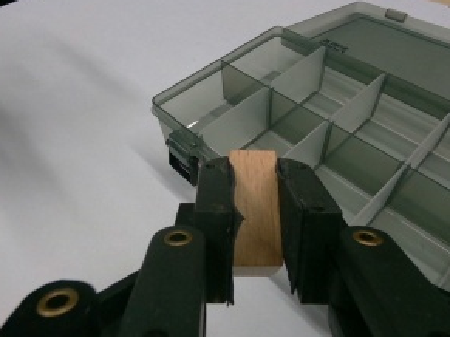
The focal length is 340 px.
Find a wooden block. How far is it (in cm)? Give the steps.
Pixel: (257, 248)
Opposite edges: (253, 151), (258, 276)
Size in pixels = √((258 - 253)² + (276 - 151)²) = 125 px
Actual size ≈ 3.4 cm
Distance from the camera = focal length × actual size / size in pixels = 340 × 3.4 / 125 = 9.2 cm
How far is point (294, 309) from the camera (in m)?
0.17
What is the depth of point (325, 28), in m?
0.32
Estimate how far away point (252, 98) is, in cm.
21.8
